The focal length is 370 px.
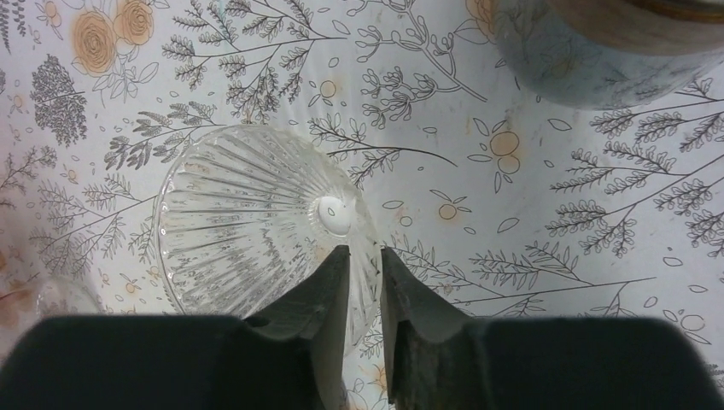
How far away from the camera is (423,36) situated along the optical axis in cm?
17.4

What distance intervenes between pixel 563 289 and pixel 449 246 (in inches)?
2.24

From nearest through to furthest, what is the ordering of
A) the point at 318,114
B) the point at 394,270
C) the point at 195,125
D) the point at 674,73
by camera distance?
1. the point at 394,270
2. the point at 674,73
3. the point at 318,114
4. the point at 195,125

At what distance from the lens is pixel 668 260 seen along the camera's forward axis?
0.521 feet

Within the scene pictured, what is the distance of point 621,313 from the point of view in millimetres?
169

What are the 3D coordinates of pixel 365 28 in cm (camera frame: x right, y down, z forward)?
(0.0, -9.0, 18.3)

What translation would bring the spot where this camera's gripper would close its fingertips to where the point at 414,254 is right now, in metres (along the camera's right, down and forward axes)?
(0.027, 0.006, 0.048)

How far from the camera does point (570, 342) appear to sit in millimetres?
32

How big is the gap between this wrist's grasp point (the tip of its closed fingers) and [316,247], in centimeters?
6.8

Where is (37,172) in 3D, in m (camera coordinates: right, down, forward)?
(-0.263, -0.030, 0.292)

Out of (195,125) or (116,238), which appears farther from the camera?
(116,238)

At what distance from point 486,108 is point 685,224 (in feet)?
0.32

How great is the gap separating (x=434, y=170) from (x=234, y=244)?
11.8 centimetres

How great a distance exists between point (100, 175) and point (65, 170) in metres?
0.04

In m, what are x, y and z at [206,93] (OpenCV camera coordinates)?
(-0.096, -0.070, 0.222)

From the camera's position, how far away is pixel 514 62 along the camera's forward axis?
163 mm

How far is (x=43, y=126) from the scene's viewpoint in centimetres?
27.8

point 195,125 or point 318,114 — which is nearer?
point 318,114

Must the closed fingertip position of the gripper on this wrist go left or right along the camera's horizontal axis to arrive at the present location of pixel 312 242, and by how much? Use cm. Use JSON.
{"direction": "left", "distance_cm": 3.0}

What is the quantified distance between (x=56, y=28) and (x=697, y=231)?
0.39 m

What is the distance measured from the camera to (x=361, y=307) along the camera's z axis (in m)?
0.20

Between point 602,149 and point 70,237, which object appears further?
point 70,237

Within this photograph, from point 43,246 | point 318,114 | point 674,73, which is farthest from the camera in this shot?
point 43,246

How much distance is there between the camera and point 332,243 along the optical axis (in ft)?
0.68

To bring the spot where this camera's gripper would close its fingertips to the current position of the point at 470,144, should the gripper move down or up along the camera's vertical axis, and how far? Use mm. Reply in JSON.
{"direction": "up", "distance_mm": 49}

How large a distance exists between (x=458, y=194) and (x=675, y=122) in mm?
92

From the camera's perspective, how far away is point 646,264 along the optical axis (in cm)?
16.2
